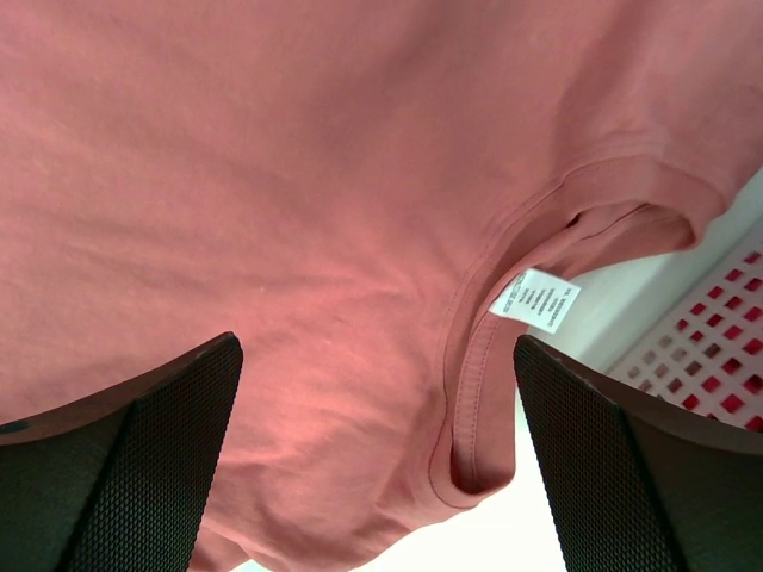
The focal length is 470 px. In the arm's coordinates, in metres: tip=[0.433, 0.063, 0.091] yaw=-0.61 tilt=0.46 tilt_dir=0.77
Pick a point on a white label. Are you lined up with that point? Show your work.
White label: pixel (539, 298)
Spot straight below the gripper: (362, 260)
Gap right in the image ≈ 0.082 m
Gap up in the image ≈ -0.017 m
Image right, in the arm's axes = (cos(yaw), sin(yaw)) = (cos(-0.61), sin(-0.61)) = (0.820, -0.573)
Image up, in the arm's axes = (-sin(yaw), cos(yaw)) = (0.573, 0.820)
Move = gap right * image right + gap up * image up = 0.082 * (0.820, -0.573) + (-0.017) * (0.573, 0.820) = (0.057, -0.061) m
Goal = tip + move = (0.433, 0.063) + (0.057, -0.061) = (0.490, 0.002) m
Length of the move = sqrt(0.057^2 + (-0.061)^2) = 0.083 m
Lined up (within 0.02 m)? 0.083 >= 0.02, so no
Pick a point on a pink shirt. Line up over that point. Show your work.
Pink shirt: pixel (318, 179)
Spot straight below the gripper: (362, 260)
Gap right in the image ≈ -0.018 m
Gap up in the image ≈ 0.038 m
Image right, in the arm's axes = (cos(yaw), sin(yaw)) = (cos(-0.61), sin(-0.61)) = (0.820, -0.573)
Image up, in the arm's axes = (-sin(yaw), cos(yaw)) = (0.573, 0.820)
Move = gap right * image right + gap up * image up = -0.018 * (0.820, -0.573) + 0.038 * (0.573, 0.820) = (0.007, 0.041) m
Goal = tip + move = (0.433, 0.063) + (0.007, 0.041) = (0.440, 0.104) m
Length of the move = sqrt(0.007^2 + 0.041^2) = 0.042 m
Already lined up (within 0.02 m)? 0.042 >= 0.02, so no
